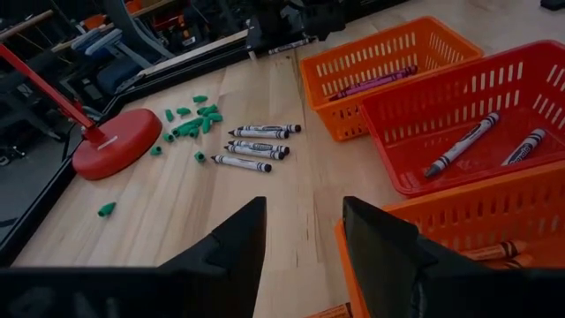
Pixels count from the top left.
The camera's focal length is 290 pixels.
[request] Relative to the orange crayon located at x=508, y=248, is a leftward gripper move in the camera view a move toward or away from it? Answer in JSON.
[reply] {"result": "away from"}
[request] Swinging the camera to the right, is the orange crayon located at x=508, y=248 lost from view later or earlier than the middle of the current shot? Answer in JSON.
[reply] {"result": "later"}
